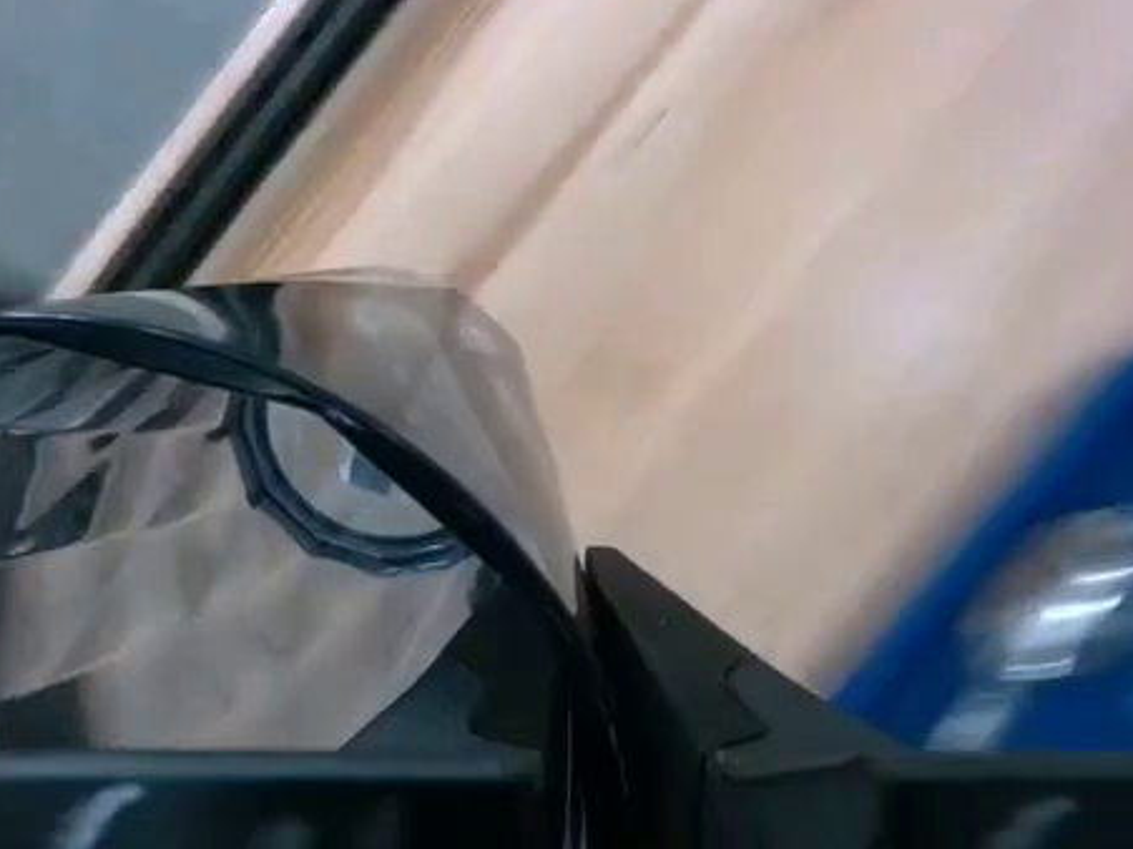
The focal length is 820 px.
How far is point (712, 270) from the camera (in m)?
0.28
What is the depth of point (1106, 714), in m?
0.26
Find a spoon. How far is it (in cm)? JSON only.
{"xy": [1076, 606], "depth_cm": 26.1}
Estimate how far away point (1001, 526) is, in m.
0.25
